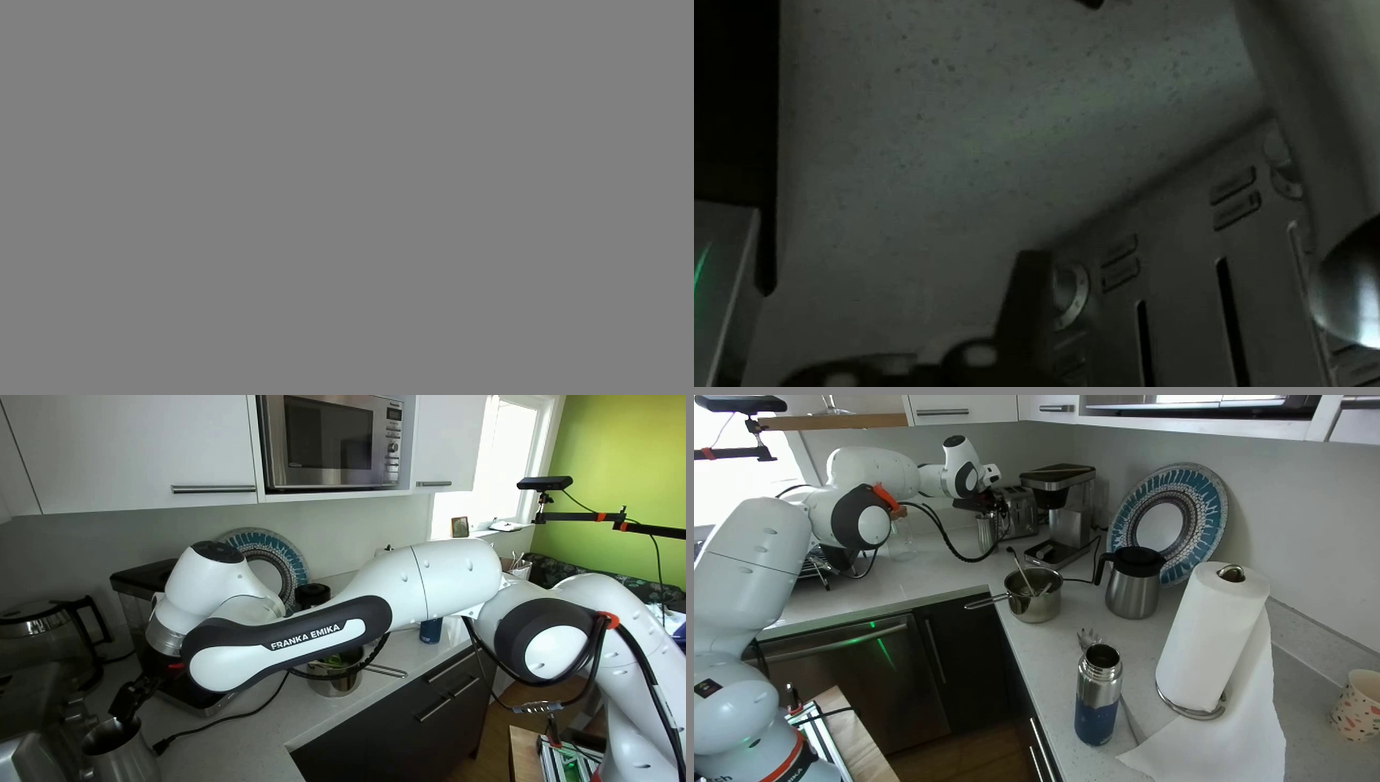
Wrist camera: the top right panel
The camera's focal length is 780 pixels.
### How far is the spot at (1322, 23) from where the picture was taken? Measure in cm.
19.3 cm

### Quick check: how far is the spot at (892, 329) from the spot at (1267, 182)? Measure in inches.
11.7 in

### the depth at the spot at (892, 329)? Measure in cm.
53.1 cm

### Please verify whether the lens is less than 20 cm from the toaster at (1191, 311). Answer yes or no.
no

